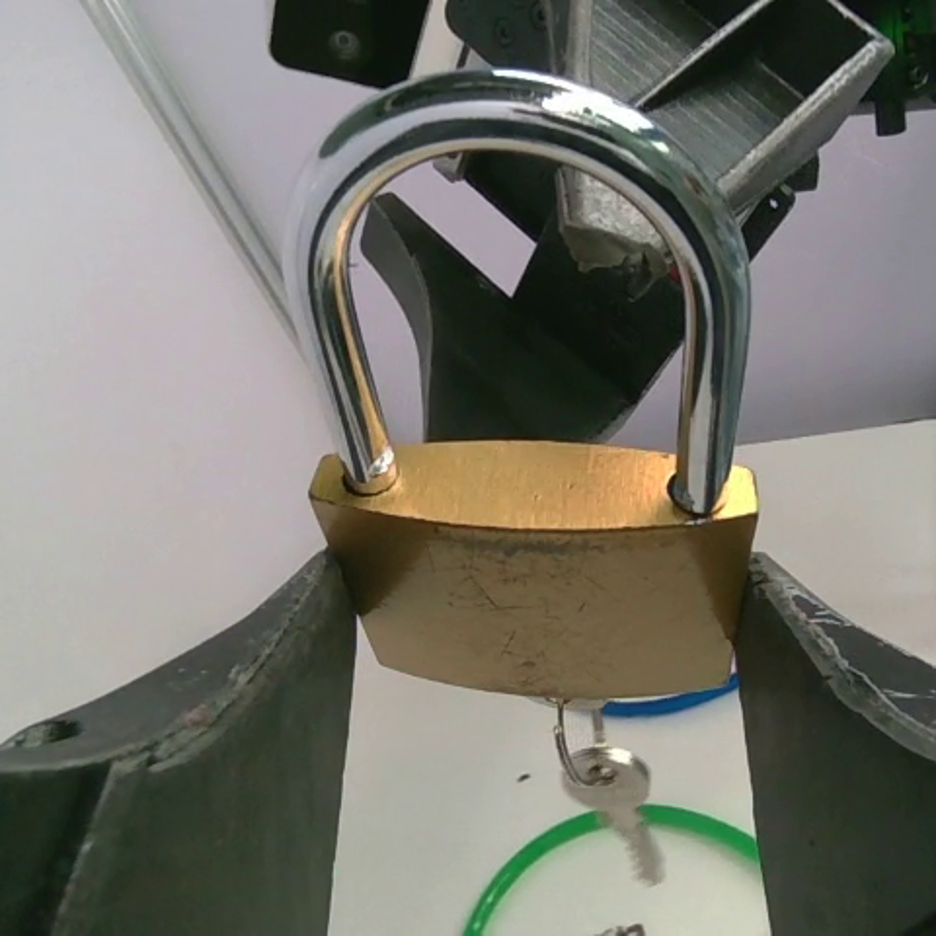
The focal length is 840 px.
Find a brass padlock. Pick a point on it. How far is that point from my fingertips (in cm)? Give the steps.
Where the fingertips would meet: at (553, 571), depth ≈ 14.9 cm
Brass padlock: at (543, 556), depth ≈ 12.2 cm
Ahead = object depth − fingertip depth = 12.2 − 14.9 = -2.7 cm
Right of the fingertips ≈ -0.1 cm
Down from the fingertips ≈ -0.5 cm
Distance = √(ahead² + right² + down²) = √((-2.7)² + (-0.1)² + (-0.5)²) = 2.7 cm
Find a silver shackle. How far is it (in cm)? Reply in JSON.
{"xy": [457, 112], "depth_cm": 8.6}
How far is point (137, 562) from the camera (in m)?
0.797
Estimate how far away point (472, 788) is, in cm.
65.4
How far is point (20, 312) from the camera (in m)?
0.726
